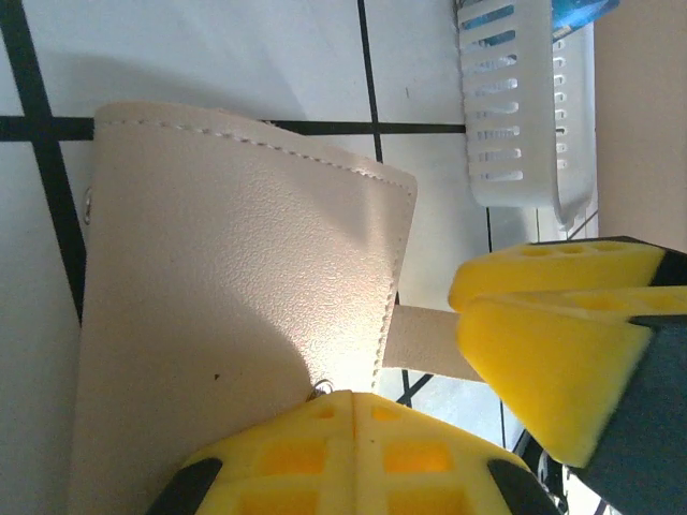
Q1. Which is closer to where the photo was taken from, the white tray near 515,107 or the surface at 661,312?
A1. surface at 661,312

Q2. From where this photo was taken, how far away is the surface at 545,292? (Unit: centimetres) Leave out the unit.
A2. 10.2

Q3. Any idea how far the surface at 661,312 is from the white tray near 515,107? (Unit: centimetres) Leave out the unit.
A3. 12.2

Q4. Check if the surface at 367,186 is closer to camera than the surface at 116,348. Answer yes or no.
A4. No

